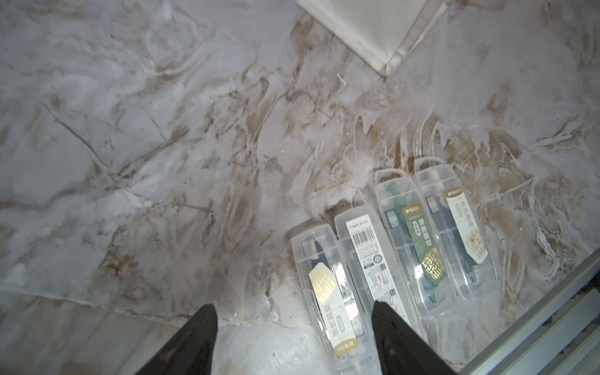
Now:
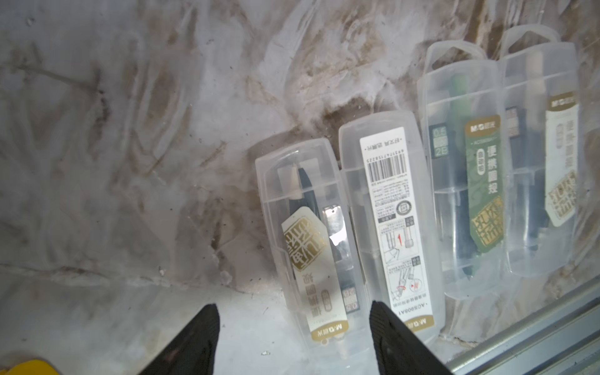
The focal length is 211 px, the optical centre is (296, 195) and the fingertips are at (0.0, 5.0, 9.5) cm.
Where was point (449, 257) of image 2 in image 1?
[417, 290]
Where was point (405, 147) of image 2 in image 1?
[371, 225]
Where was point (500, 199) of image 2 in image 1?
[436, 249]
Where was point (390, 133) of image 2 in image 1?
[361, 218]
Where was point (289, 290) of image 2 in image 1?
[316, 320]
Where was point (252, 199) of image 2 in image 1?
[289, 262]
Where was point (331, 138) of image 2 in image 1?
[331, 222]
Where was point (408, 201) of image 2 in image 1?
[379, 254]
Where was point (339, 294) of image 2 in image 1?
[348, 319]
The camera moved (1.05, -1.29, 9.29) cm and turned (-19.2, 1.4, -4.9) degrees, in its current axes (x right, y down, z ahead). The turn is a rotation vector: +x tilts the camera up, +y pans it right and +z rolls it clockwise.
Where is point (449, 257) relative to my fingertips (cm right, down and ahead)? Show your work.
In image 1: (417, 290)
Lens distortion: small
Corrected for the turn = (417, 290) rotated by (19.2, -1.4, 4.9) degrees = (395, 222)
Disparity in x = 395 - 449 = -54 px
Pixels from centre = 395 - 296 = 99 px
Depth = (focal length · move right - pixels from centre · move ahead) / disparity = (211 · 1.05 - 99 · 9.29) / (-54) = (221.55 - 919.71) / (-54) = -698.16 / (-54) = 12.9 cm
Right of the camera ≈ 9.4 cm
Down from the camera ≈ 3.6 cm
From the fingertips = (right, down, depth) - fingertips = (9.4, 3.6, 12.9) - (0.0, 5.0, 9.5) = (9.4, -1.4, 3.4) cm
Between the fingers? no
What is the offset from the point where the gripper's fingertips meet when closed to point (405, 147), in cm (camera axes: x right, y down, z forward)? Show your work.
In image 1: (371, 225)
Lens distortion: small
Corrected for the turn = (371, 225) rotated by (19.2, -1.4, 4.9) degrees = (366, 160)
Disparity in x = 366 - 405 = -39 px
Pixels from centre = 366 - 296 = 70 px
Depth = (focal length · move right - pixels from centre · move ahead) / disparity = (211 · 1.05 - 70 · 9.29) / (-39) = (221.55 - 650.3) / (-39) = -428.75 / (-39) = 11.0 cm
Right of the camera ≈ 5.7 cm
Down from the camera ≈ -2.3 cm
From the fingertips = (right, down, depth) - fingertips = (5.7, -2.3, 11.0) - (0.0, 5.0, 9.5) = (5.7, -7.3, 1.5) cm
Between the fingers? no
